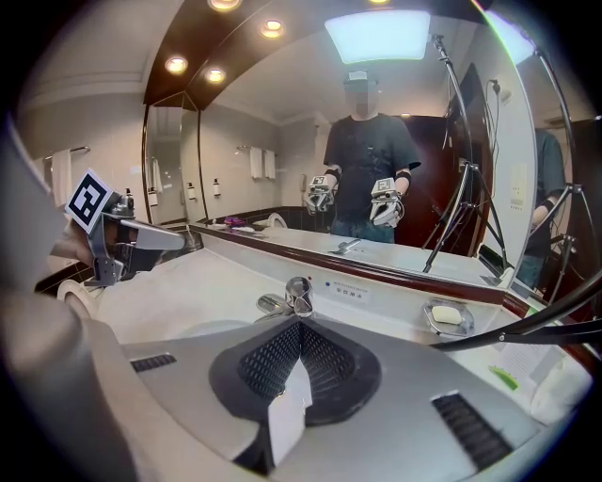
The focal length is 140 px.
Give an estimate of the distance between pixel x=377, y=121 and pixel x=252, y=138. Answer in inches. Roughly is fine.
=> Roughly 59 in.
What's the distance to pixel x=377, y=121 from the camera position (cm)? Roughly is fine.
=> About 57 cm from the camera.
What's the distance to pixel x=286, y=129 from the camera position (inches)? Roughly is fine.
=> Close to 67 in.
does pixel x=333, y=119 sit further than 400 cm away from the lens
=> no
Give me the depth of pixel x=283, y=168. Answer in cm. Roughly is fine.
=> Roughly 192 cm from the viewpoint.
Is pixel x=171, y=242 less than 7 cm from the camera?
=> no
